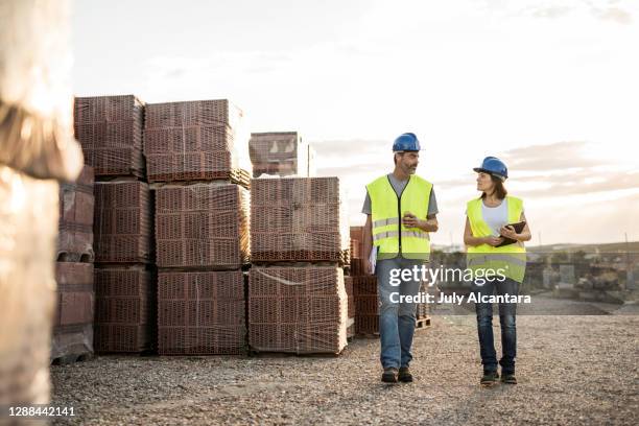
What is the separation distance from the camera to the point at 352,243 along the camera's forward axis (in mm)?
12414

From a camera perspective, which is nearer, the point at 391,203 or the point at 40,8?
the point at 40,8

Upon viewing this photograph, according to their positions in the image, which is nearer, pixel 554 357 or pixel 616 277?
pixel 554 357

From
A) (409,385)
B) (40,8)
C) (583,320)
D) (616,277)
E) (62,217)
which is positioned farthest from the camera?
(616,277)

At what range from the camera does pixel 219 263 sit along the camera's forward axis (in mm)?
9125

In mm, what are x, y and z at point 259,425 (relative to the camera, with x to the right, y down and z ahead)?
(-428, 1515, 5074)

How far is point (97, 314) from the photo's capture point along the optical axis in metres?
9.40

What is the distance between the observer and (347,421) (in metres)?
5.17

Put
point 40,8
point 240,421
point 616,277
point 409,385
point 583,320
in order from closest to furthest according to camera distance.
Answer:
point 40,8, point 240,421, point 409,385, point 583,320, point 616,277

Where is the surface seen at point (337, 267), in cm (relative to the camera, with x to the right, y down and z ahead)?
(23, 70, 907)

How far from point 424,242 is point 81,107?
537 centimetres

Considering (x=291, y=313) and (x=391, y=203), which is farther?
(x=291, y=313)

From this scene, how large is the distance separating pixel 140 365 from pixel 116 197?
7.62ft

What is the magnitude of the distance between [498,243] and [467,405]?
153 cm

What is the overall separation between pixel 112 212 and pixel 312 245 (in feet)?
8.84

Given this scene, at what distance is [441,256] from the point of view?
87.6 feet

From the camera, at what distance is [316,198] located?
8.98m

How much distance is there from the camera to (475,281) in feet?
21.9

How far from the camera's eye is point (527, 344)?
409 inches

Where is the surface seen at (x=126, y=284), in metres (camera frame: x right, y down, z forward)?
(-2.52, 0.93, 9.30)

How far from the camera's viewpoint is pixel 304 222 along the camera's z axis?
9000 millimetres

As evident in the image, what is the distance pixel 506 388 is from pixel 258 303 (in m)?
3.59

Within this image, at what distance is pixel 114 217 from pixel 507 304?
17.3 ft
